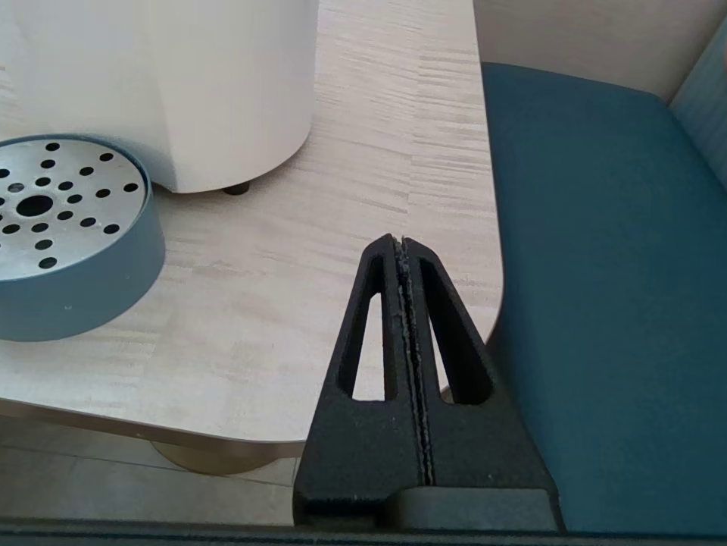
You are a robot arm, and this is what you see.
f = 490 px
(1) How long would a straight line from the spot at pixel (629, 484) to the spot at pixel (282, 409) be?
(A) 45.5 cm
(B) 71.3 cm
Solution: (A)
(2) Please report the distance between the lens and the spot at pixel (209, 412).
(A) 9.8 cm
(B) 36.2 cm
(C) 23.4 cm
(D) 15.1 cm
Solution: (C)
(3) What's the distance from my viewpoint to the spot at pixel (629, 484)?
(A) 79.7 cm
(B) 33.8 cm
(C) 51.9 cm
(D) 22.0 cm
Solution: (C)
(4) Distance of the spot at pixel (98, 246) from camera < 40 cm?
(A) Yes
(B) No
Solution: (A)
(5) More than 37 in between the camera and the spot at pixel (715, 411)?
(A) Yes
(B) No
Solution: (B)
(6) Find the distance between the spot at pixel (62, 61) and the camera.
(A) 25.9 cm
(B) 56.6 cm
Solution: (A)
